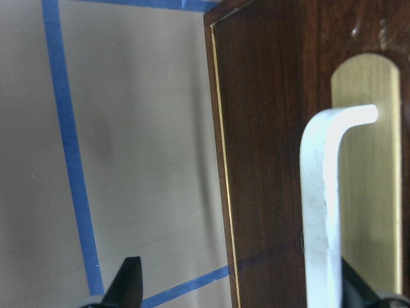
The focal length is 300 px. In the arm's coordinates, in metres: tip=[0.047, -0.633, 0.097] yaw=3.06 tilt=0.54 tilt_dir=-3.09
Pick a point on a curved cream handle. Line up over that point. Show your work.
Curved cream handle: pixel (320, 211)
Where the gripper would land: (160, 221)
Gap right in the image ≈ 0.009 m
Gap up in the image ≈ 0.036 m
Image right, in the arm's axes = (cos(yaw), sin(yaw)) = (cos(3.06), sin(3.06)) = (-0.997, 0.082)
Image up, in the arm's axes = (-sin(yaw), cos(yaw)) = (-0.082, -0.997)
Move = gap right * image right + gap up * image up = 0.009 * (-0.997, 0.082) + 0.036 * (-0.082, -0.997) = (-0.012, -0.035) m
Goal = tip + move = (0.047, -0.633) + (-0.012, -0.035) = (0.035, -0.668) m
Distance to move = sqrt((-0.012)^2 + (-0.035)^2) = 0.037 m
Already lined up (within 0.02 m)? 0.037 >= 0.02, so no
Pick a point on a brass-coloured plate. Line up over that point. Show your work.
Brass-coloured plate: pixel (365, 160)
Where the gripper would land: (160, 221)
Gap right in the image ≈ 0.038 m
Gap up in the image ≈ 0.055 m
Image right, in the arm's axes = (cos(yaw), sin(yaw)) = (cos(3.06), sin(3.06)) = (-0.997, 0.082)
Image up, in the arm's axes = (-sin(yaw), cos(yaw)) = (-0.082, -0.997)
Move = gap right * image right + gap up * image up = 0.038 * (-0.997, 0.082) + 0.055 * (-0.082, -0.997) = (-0.042, -0.052) m
Goal = tip + move = (0.047, -0.633) + (-0.042, -0.052) = (0.005, -0.685) m
Distance to move = sqrt((-0.042)^2 + (-0.052)^2) = 0.067 m
Already lined up (within 0.02 m)? 0.067 >= 0.02, so no
